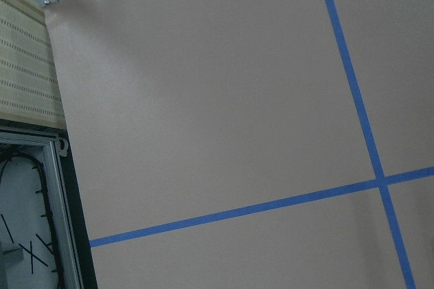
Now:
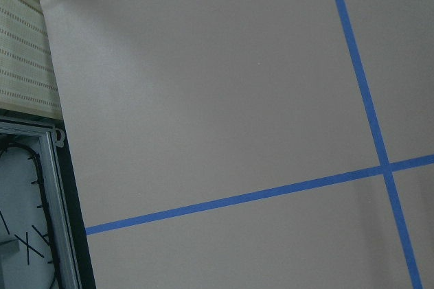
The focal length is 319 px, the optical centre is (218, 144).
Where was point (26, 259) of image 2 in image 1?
[30, 268]
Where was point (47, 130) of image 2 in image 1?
[51, 140]
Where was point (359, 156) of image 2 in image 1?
[355, 170]
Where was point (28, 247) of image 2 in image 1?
[32, 256]
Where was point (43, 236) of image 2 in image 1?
[47, 245]
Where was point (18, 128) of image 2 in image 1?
[23, 138]
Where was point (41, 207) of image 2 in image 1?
[45, 216]
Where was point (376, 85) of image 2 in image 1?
[371, 100]
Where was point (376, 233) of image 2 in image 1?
[373, 245]
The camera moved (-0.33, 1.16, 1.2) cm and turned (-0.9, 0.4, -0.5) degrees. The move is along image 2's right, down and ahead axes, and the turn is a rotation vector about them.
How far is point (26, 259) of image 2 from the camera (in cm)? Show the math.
In image 1: (30, 268)
Lens distortion: small
Corrected for the turn = (30, 268) rotated by (0.9, -0.4, 0.5) degrees = (27, 261)
Disparity in y = 261 - 259 = 2 px, too small to triangulate
Depth: about 127.8 cm
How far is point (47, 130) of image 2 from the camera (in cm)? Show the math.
In image 1: (51, 140)
Lens distortion: small
Corrected for the turn = (51, 140) rotated by (0.9, -0.4, 0.5) degrees = (48, 133)
Disparity in y = 133 - 130 = 3 px, too small to triangulate
Depth: about 131.7 cm
